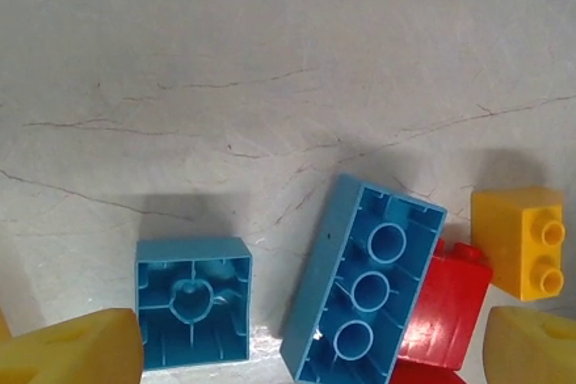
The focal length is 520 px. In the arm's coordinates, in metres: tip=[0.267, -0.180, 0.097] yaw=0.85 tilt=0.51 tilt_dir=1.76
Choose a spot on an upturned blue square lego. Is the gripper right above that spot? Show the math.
Upturned blue square lego: pixel (192, 302)
Where the gripper would land: (242, 252)
Error right in the image ≈ -0.014 m
Error up in the image ≈ -0.016 m
Image right, in the arm's axes = (cos(yaw), sin(yaw)) = (cos(0.85), sin(0.85)) = (0.660, 0.751)
Image up, in the arm's axes = (-sin(yaw), cos(yaw)) = (-0.751, 0.660)
Move = error right × image right + error up × image up = -0.014 × (0.660, 0.751) + (-0.016) × (-0.751, 0.660) = (0.003, -0.021) m
Goal = tip + move = (0.267, -0.180) + (0.003, -0.021) = (0.270, -0.201) m
Length of the move = √(0.003² + (-0.021)²) = 0.021 m
Lined up (within 0.02 m)? 0.021 ≥ 0.02, so no
